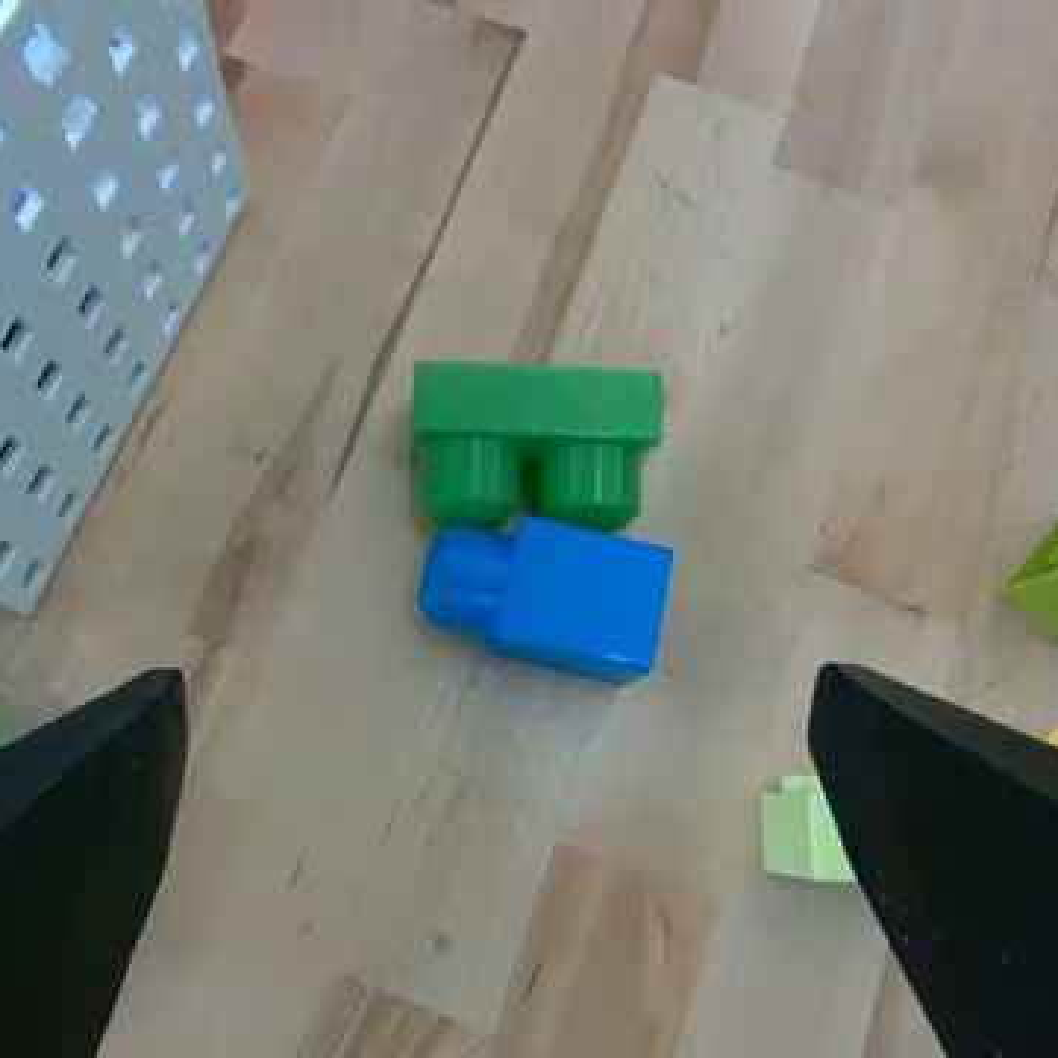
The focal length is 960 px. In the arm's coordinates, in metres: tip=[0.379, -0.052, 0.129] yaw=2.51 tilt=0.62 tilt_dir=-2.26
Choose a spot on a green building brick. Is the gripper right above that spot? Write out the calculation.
Green building brick: pixel (536, 430)
Going straight down, the gripper lands at: (444, 759)
Offset right in the picture ≈ 0.022 m
Offset up in the picture ≈ 0.080 m
Picture right, in the arm's axes = (cos(yaw), sin(yaw)) = (cos(2.51), sin(2.51)) = (-0.807, 0.590)
Picture up, in the arm's axes = (-sin(yaw), cos(yaw)) = (-0.590, -0.807)
Move = offset right × picture right + offset up × picture up = 0.022 × (-0.807, 0.590) + 0.080 × (-0.590, -0.807) = (-0.065, -0.052) m
Target = tip + move = (0.379, -0.052) + (-0.065, -0.052) = (0.314, -0.104) m
Distance to move = √((-0.065)² + (-0.052)²) = 0.083 m
Lined up (within 0.02 m)? 0.083 ≥ 0.02, so no
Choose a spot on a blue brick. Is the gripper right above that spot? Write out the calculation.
Blue brick: pixel (553, 589)
Going straight down, the gripper lands at: (444, 759)
Offset right in the picture ≈ 0.025 m
Offset up in the picture ≈ 0.038 m
Picture right, in the arm's axes = (cos(yaw), sin(yaw)) = (cos(2.51), sin(2.51)) = (-0.807, 0.590)
Picture up, in the arm's axes = (-sin(yaw), cos(yaw)) = (-0.590, -0.807)
Move = offset right × picture right + offset up × picture up = 0.025 × (-0.807, 0.590) + 0.038 × (-0.590, -0.807) = (-0.043, -0.016) m
Target = tip + move = (0.379, -0.052) + (-0.043, -0.016) = (0.336, -0.068) m
Distance to move = √((-0.043)² + (-0.016)²) = 0.046 m
Lined up (within 0.02 m)? 0.046 ≥ 0.02, so no
